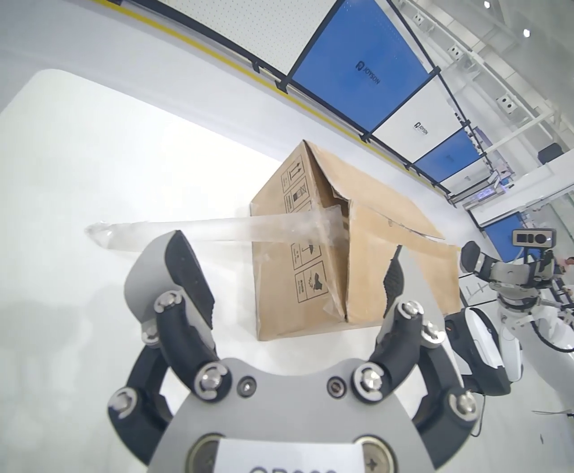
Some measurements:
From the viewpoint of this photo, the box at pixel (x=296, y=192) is 27.9 cm away.
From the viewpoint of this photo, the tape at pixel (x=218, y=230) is 23.5 cm away.
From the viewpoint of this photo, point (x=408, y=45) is 198.5 cm away.
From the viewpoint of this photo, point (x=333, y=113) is 264.4 cm away.
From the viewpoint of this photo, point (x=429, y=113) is 283.9 cm away.
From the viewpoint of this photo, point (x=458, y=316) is 184.2 cm away.
